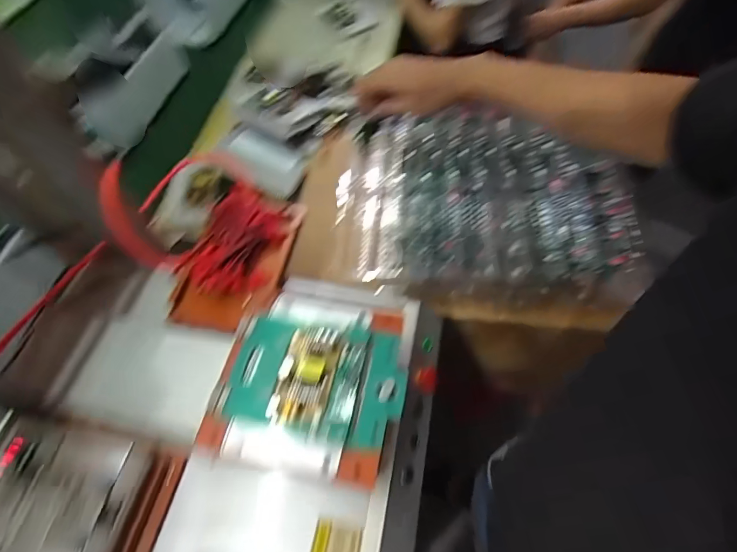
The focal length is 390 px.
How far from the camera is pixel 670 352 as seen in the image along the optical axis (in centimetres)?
43.3

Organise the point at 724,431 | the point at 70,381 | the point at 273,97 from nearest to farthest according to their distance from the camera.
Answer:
1. the point at 724,431
2. the point at 70,381
3. the point at 273,97

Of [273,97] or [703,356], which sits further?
[273,97]

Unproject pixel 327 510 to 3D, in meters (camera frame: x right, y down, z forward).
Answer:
(-0.047, 0.266, 0.440)

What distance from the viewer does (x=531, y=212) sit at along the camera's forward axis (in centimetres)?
60.4

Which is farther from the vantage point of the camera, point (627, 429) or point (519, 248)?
point (519, 248)

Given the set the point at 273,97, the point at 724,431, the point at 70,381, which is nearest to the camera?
the point at 724,431

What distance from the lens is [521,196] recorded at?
614mm

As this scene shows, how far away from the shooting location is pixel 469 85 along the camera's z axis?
48.1 cm

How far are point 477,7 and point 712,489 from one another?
123.7 centimetres

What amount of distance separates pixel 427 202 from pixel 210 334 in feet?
1.276

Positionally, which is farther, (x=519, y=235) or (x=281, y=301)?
(x=519, y=235)

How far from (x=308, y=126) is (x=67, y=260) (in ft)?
1.745

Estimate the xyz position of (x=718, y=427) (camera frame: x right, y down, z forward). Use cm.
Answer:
(36.8, 15.9, 40.8)

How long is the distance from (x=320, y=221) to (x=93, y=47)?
0.934 m

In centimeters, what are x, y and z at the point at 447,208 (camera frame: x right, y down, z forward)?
(12.9, -10.9, 63.3)

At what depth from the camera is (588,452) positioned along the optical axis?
1.475 feet

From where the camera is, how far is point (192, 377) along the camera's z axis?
20.54 inches

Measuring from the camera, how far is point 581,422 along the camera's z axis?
0.459 meters

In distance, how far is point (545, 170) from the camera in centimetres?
61.8

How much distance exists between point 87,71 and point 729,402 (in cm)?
152.7

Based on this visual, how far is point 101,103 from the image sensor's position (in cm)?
119.5

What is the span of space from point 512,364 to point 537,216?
329 mm
